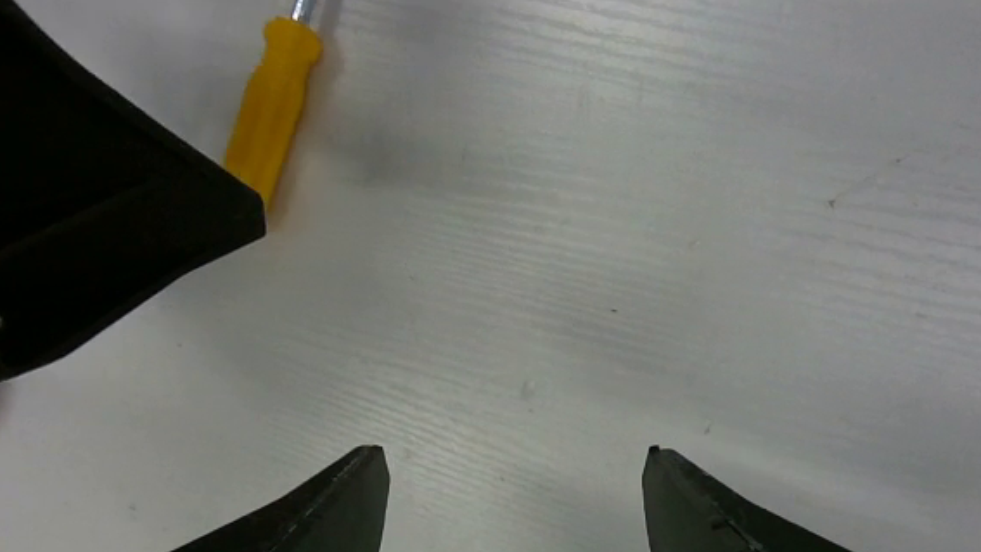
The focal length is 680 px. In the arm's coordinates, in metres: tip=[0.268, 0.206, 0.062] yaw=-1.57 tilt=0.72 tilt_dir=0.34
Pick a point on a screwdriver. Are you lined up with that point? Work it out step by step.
Screwdriver: pixel (269, 115)
Going straight down, the gripper lands at: (569, 403)
Gap right in the picture ≈ -0.090 m
Gap up in the picture ≈ 0.087 m
Picture right, in the arm's axes = (cos(yaw), sin(yaw)) = (cos(-1.57), sin(-1.57)) = (0.001, -1.000)
Picture up, in the arm's axes = (-sin(yaw), cos(yaw)) = (1.000, 0.001)
Move = gap right · picture right + gap up · picture up = -0.090 · (0.001, -1.000) + 0.087 · (1.000, 0.001) = (0.087, 0.090) m
Target = tip + move = (0.268, 0.206) + (0.087, 0.090) = (0.355, 0.296) m
Length of the move = √(0.087² + 0.090²) = 0.125 m
Lined up (within 0.02 m)? 0.125 ≥ 0.02, so no
